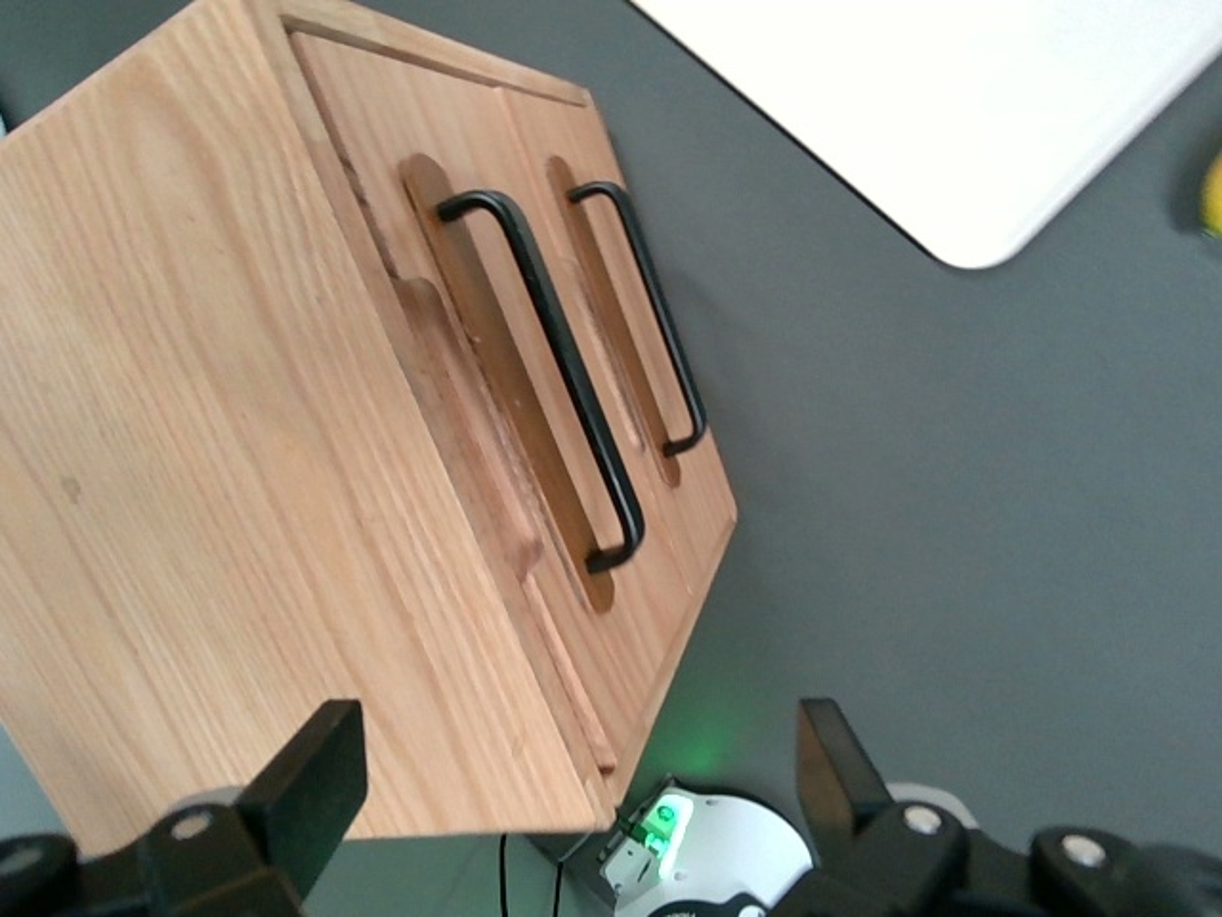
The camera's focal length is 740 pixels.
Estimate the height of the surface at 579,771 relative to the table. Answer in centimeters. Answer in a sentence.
It's 34 cm up.
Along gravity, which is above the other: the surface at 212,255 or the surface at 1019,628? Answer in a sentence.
It's the surface at 212,255.
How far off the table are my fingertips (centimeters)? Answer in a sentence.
The drop is 43 cm.
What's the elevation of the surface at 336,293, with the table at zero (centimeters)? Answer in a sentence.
It's 34 cm up.
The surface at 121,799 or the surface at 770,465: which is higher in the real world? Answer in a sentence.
It's the surface at 121,799.
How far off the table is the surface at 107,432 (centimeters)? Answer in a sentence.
Its height is 34 cm.
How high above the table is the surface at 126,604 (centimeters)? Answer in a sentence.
Its height is 34 cm.
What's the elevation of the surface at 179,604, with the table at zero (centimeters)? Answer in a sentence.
Its height is 34 cm.
